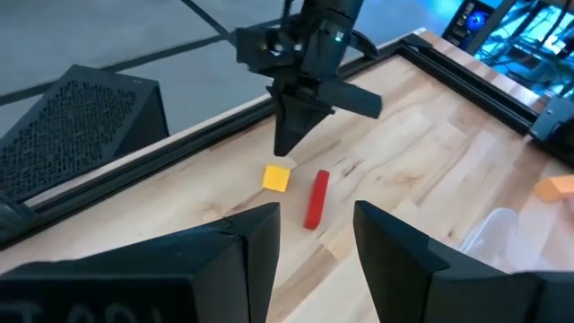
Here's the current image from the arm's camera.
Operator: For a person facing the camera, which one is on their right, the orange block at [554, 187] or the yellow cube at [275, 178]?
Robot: the yellow cube
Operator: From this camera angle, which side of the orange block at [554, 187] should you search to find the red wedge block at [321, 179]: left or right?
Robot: left
